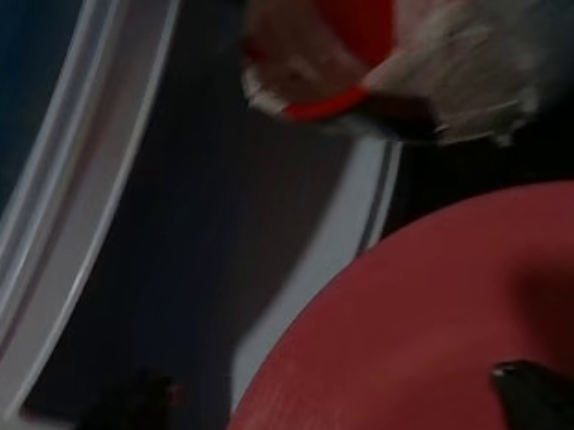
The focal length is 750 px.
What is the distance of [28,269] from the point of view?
0.196m

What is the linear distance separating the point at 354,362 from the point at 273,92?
8.1 centimetres

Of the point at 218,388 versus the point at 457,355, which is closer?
the point at 457,355

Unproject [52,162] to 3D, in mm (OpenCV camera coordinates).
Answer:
(-61, -13, 196)

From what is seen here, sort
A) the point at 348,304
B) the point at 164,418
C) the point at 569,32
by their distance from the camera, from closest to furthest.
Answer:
the point at 164,418
the point at 569,32
the point at 348,304

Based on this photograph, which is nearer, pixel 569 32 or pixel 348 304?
pixel 569 32

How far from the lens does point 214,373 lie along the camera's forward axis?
27.6cm

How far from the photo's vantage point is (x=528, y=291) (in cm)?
17.5

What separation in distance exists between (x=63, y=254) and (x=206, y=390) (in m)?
0.096

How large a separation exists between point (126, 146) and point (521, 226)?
0.333 feet

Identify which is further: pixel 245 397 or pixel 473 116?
pixel 245 397

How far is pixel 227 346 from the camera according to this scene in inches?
10.97

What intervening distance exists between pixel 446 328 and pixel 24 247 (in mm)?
113

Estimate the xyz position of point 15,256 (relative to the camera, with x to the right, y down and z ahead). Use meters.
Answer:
(-0.073, 0.011, 0.200)

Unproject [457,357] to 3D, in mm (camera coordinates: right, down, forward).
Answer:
(45, 38, 196)

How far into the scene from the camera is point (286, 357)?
23.9 cm

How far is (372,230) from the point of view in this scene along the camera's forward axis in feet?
0.791

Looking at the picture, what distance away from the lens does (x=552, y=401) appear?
93 mm

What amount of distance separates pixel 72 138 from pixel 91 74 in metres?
0.018

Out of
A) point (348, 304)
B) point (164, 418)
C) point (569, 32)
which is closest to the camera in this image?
point (164, 418)

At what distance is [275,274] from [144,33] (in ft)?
0.333

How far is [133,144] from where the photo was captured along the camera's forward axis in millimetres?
201

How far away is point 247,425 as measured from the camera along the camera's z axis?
0.804 ft
